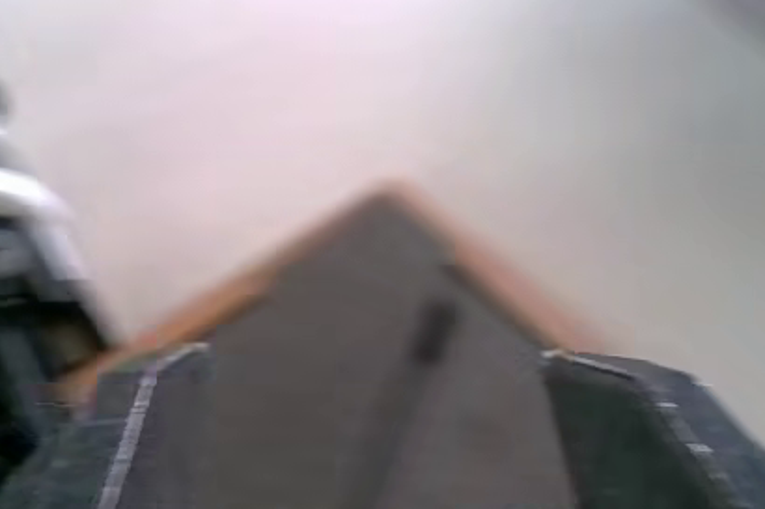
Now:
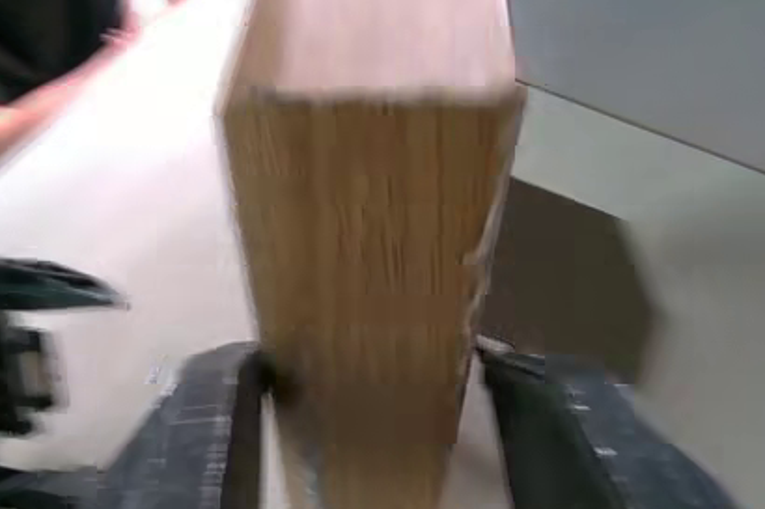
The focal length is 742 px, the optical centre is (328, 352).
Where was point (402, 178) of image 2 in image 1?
moved
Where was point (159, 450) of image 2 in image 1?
on the gripper
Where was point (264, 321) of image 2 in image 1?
moved
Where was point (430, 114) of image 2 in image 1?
moved
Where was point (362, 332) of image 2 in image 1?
moved
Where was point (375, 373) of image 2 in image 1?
moved
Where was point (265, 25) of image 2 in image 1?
moved
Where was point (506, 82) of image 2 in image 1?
moved
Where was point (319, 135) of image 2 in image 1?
moved
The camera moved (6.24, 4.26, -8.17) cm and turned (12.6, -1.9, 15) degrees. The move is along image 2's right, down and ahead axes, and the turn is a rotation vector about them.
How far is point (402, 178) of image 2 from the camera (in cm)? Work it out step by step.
Same point in image 1: it moved, so can't triangulate
Estimated depth ≈ 7.5 cm
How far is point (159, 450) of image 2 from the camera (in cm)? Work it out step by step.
Same point in image 1: it moves with the camera, so can't triangulate
Estimated depth ≈ 7.0 cm
